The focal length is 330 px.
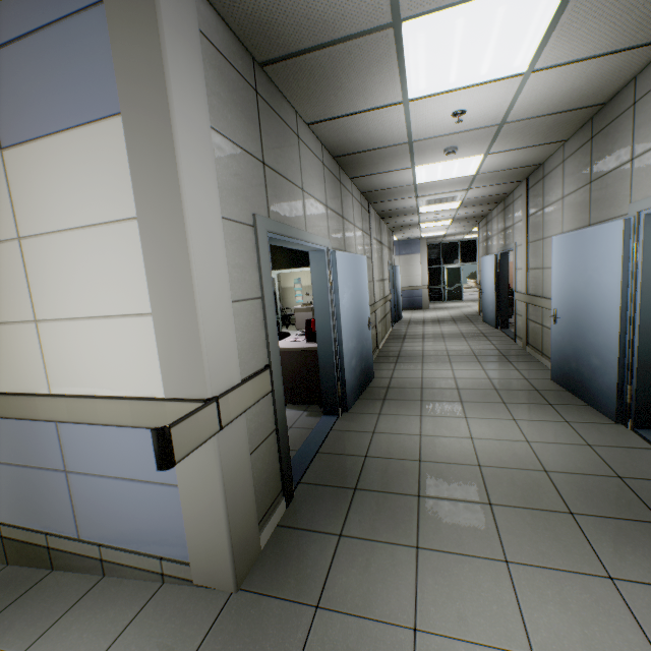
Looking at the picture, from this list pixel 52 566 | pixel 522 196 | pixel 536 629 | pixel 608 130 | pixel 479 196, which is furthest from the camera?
pixel 479 196

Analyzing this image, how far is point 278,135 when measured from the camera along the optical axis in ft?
8.76

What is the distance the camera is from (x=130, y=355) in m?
1.84

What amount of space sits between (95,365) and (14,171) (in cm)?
121

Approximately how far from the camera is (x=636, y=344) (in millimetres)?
3098

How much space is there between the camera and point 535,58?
257 cm

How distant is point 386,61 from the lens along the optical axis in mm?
2441

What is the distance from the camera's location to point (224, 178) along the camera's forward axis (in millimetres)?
1917

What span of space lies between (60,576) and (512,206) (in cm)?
890

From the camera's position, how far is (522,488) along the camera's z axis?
2506 millimetres

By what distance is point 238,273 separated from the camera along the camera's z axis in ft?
6.64

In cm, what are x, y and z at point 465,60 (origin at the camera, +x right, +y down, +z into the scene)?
(108, -204, 251)

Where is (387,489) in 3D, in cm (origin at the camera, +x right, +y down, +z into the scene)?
(50, 132, 262)

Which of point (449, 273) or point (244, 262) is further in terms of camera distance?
point (449, 273)

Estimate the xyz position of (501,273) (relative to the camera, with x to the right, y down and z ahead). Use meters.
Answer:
(4.69, -1.39, 8.66)

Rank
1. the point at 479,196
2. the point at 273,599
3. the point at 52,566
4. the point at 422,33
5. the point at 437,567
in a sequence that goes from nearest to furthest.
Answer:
1. the point at 273,599
2. the point at 437,567
3. the point at 422,33
4. the point at 52,566
5. the point at 479,196

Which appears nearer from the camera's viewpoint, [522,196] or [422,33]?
[422,33]

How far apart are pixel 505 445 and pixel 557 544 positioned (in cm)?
121

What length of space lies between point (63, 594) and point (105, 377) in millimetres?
1465

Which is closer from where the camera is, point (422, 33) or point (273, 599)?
point (273, 599)

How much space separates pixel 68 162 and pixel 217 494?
6.46 ft

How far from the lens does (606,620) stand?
60.8 inches

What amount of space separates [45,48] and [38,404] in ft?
6.55
